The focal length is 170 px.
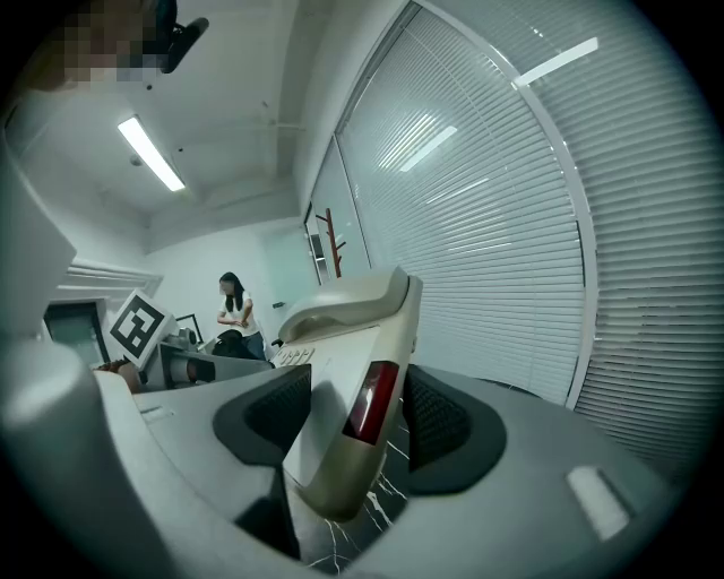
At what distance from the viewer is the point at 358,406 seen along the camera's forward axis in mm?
71

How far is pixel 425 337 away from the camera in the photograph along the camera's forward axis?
2.866ft

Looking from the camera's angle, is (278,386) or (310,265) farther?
(310,265)

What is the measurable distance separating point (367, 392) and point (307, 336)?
0.282ft

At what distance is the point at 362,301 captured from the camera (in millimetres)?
105

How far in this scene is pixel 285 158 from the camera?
93.12 inches

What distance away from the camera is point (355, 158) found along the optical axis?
39.30 inches

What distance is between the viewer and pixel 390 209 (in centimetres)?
86.3

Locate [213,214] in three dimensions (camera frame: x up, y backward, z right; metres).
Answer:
(1.282, -2.325, -2.616)

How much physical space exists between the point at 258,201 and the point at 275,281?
1.498 meters

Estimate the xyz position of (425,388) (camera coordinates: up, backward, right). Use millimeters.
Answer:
(-46, -68, 29)

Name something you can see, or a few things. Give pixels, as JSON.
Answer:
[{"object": "small red window", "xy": [368, 402]}]

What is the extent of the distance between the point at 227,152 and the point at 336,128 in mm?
1977

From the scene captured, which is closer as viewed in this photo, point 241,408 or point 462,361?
point 241,408

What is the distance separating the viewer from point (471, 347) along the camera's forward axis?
2.073 feet

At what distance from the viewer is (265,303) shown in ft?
8.846

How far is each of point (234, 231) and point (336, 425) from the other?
11.246 feet
